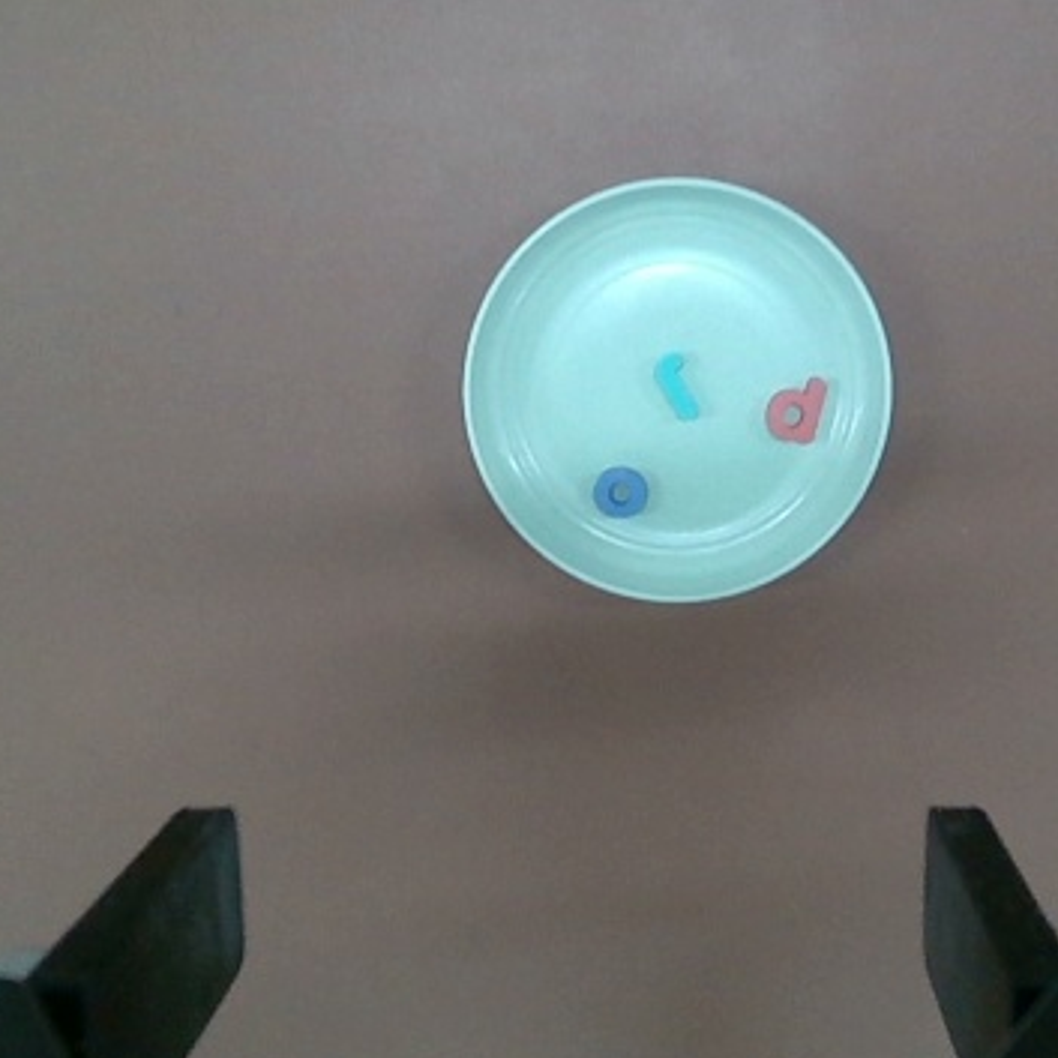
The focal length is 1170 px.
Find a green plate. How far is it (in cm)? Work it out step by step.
Location: (681, 352)
Endpoints: (466, 391), (891, 391)
Size in the image = 891 - 466 = 425 px
Physical size ≈ 19.6 cm
Depth = focal length × physical size / size in the image = 1170 × 19.6 / 425 = 54.0 cm
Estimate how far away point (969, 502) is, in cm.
57.1
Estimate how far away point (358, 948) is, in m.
0.595
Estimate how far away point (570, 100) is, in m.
0.545
